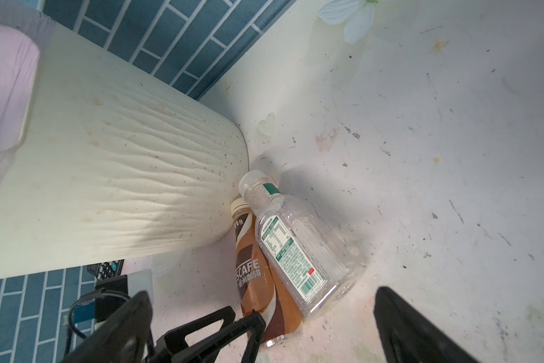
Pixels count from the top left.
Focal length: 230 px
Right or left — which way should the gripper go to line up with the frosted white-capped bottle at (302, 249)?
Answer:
Right.
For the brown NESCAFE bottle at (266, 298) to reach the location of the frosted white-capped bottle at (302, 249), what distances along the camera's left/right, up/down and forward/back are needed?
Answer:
3.2 cm to the right; 5.0 cm up; 1.5 cm back.
